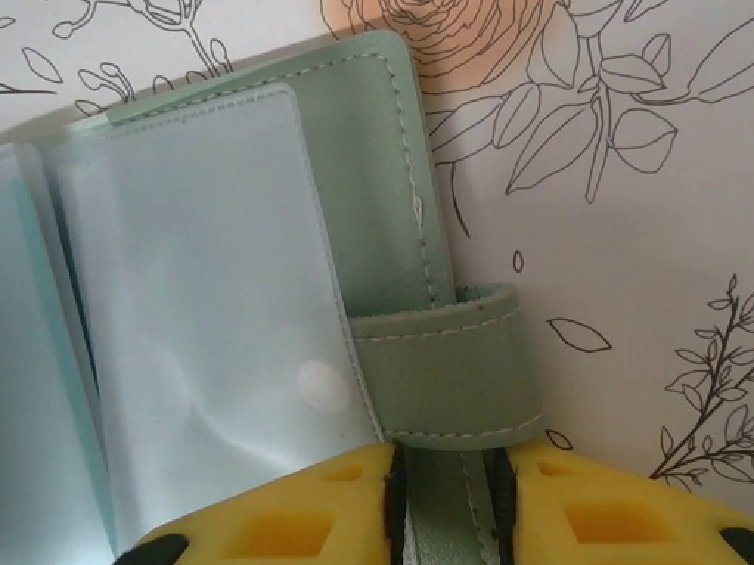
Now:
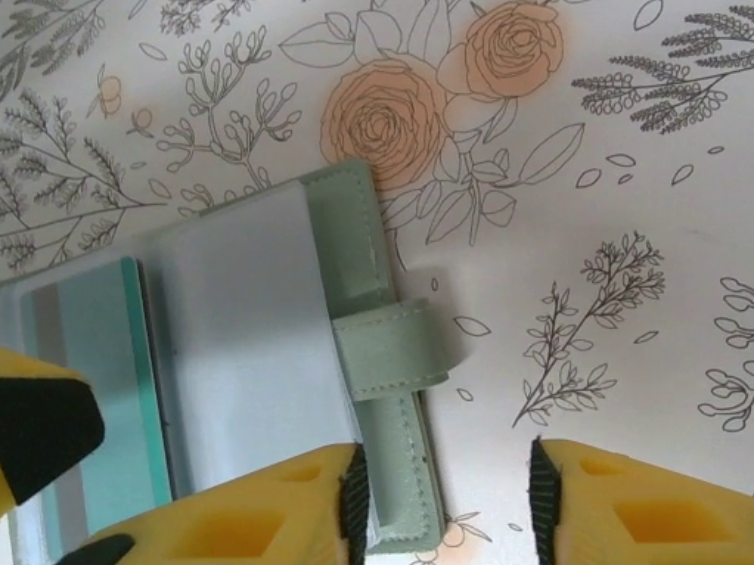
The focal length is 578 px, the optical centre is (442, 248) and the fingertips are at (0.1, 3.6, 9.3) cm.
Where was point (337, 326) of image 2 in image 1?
[361, 332]
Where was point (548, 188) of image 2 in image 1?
[741, 111]
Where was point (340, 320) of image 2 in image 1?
[366, 322]
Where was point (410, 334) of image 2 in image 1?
[492, 354]
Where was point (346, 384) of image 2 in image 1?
[375, 419]
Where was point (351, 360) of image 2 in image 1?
[386, 387]
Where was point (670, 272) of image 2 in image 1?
out of view
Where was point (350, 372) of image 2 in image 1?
[382, 403]
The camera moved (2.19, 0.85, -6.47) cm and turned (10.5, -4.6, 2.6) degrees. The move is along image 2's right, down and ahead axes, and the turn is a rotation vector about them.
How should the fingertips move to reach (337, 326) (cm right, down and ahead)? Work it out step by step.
In image 1: (361, 332)
Lens distortion: small
Without the rotation = (361, 332) rotated by (-10.5, 4.6, -2.6) degrees = (412, 446)
Parallax in y = 446 - 326 = 120 px
Pixels from centre = 446 - 248 = 198 px
Depth = (focal length * move down - pixels from centre * move ahead) / parallax = (578 * 0.85 - 198 * (-6.47)) / 120 = (491.3 - (-1281.06)) / 120 = 1772.36 / 120 = 14.8 cm
Right of the camera = (x - centre x) * depth / focal length = (337 - 442) * 14.8 / 578 = -2.7 cm
Down from the camera = (y - centre y) * depth / focal length = (326 - 248) * 14.8 / 578 = 2.0 cm
Offset = (right, down, depth) - fingertips = (-2.7, 2.0, 14.8) - (0.1, 3.6, 9.3) = (-2.8, -1.6, 5.5) cm
Between the fingers? no
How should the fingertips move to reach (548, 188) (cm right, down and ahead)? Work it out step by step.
In image 1: (741, 111)
Lens distortion: small
Without the rotation = (741, 111) rotated by (-10.5, 4.6, -2.6) degrees = (788, 201)
Parallax in x = 788 - 548 = 240 px
Pixels from centre = 788 - 442 = 346 px
Depth = (focal length * move right - pixels from centre * move ahead) / parallax = (578 * 2.19 - 346 * (-6.47)) / 240 = (1265.82 - (-2238.62)) / 240 = 3504.44 / 240 = 14.6 cm
Right of the camera = (x - centre x) * depth / focal length = (548 - 442) * 14.6 / 578 = 2.7 cm
Down from the camera = (y - centre y) * depth / focal length = (188 - 248) * 14.6 / 578 = -1.5 cm
Offset = (right, down, depth) - fingertips = (2.7, -1.5, 14.6) - (0.1, 3.6, 9.3) = (2.6, -5.1, 5.3) cm
Between the fingers? no
